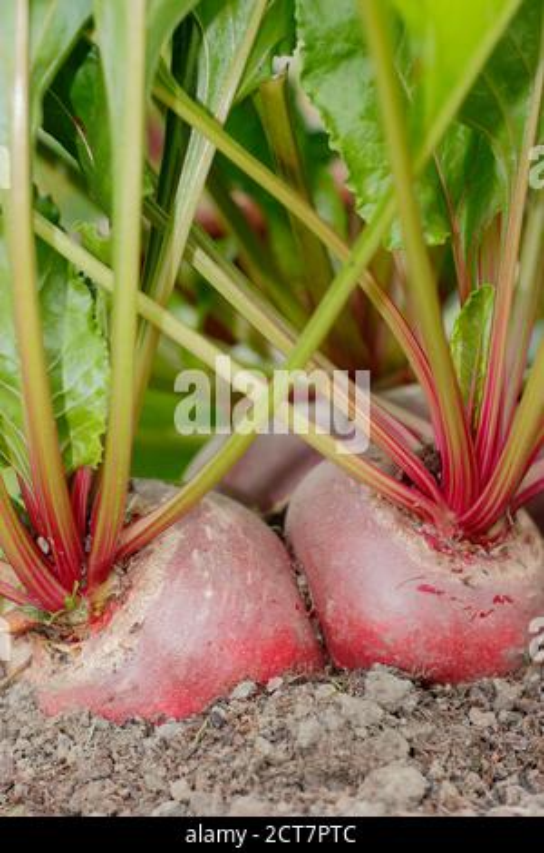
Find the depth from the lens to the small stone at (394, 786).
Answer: 0.549 metres.
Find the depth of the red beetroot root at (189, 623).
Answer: 0.612 metres.
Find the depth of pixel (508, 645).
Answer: 0.627 metres.
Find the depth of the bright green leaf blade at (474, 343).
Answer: 0.617 metres.
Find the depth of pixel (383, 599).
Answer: 0.623 metres.
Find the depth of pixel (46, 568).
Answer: 0.605 metres.
